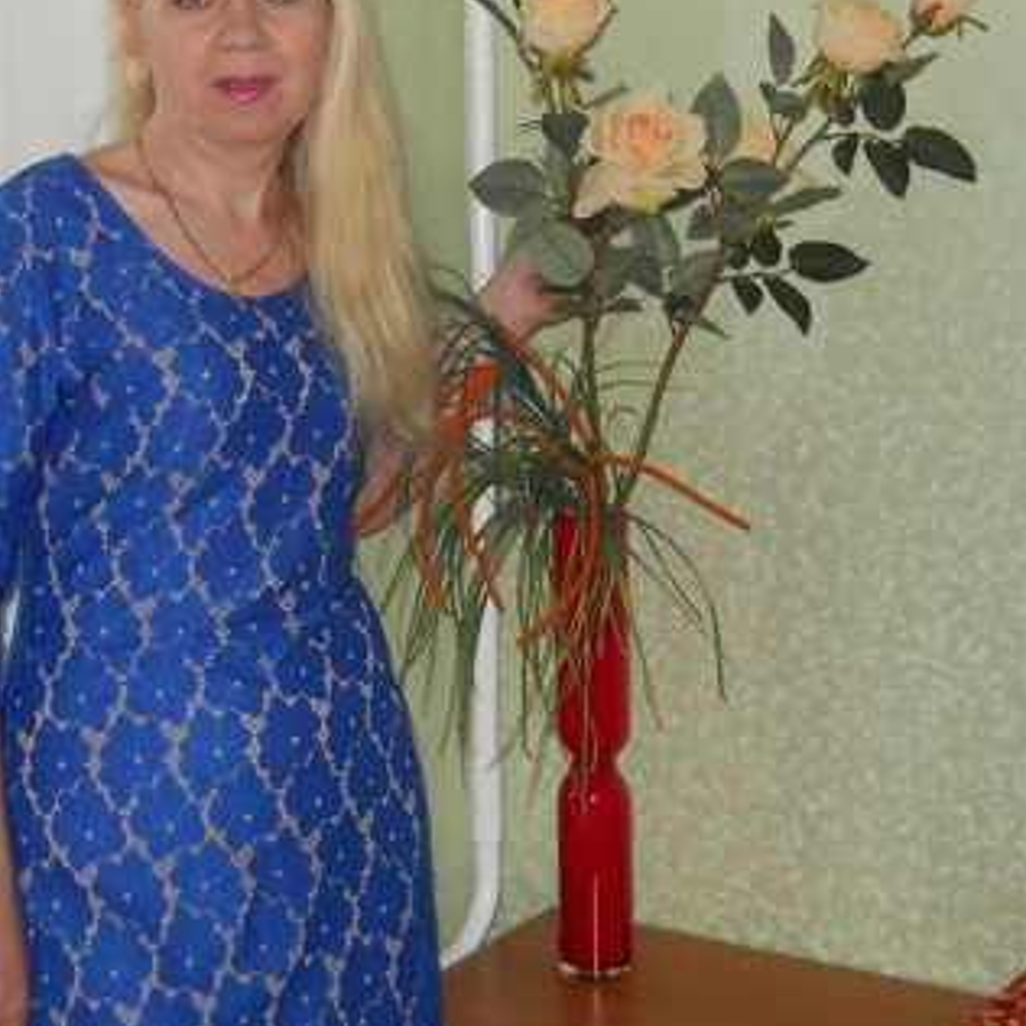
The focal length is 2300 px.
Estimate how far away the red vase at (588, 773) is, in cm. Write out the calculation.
Endpoints: (579, 520), (585, 979)
Physical size ≈ 38.4 cm
Apparent size = sqrt((585 - 579)^2 + (979 - 520)^2) = 459 px
Distance from the camera = focal length * physical size / apparent size = 2300 * 38.4 / 459 = 192.4 cm
